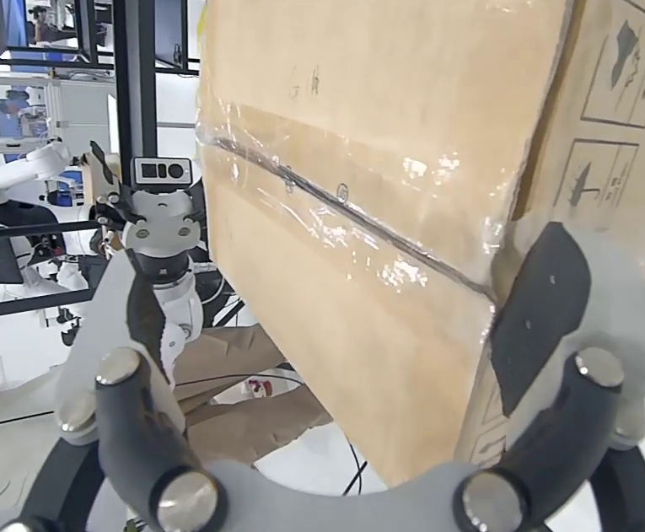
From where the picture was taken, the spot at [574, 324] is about 0.073 m away.
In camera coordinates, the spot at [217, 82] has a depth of 0.321 m.
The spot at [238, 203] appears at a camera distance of 0.315 m.
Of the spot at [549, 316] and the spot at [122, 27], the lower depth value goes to the spot at [549, 316].
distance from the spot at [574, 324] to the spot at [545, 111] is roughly 0.058 m
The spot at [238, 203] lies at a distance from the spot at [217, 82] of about 0.104 m.
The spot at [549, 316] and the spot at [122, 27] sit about 1.065 m from each other.
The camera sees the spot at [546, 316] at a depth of 0.081 m.
